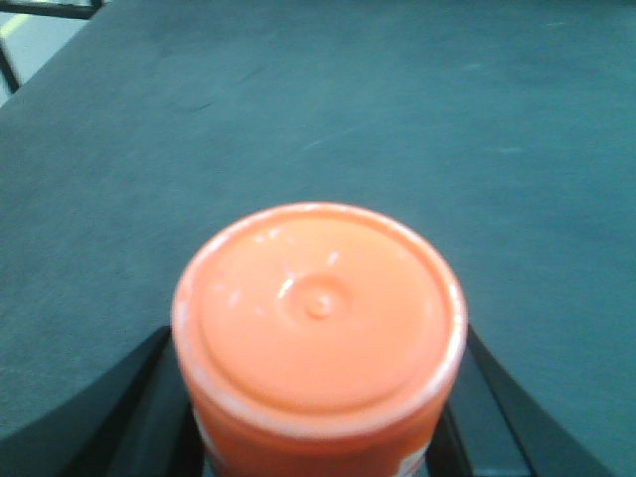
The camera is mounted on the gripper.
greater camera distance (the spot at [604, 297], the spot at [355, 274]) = spot at [604, 297]
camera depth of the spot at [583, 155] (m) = 0.375
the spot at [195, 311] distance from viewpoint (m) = 0.081
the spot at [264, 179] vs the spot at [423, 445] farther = spot at [264, 179]
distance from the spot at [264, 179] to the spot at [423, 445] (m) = 0.298
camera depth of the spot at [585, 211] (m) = 0.338
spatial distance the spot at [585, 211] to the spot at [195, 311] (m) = 0.331
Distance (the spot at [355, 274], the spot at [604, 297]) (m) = 0.273
